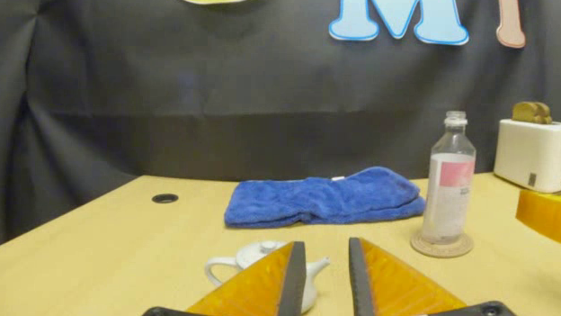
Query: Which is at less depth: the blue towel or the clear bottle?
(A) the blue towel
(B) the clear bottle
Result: B
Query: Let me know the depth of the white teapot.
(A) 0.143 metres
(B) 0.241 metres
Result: B
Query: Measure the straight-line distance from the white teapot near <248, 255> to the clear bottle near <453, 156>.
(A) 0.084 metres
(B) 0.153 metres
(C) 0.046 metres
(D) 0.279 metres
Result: D
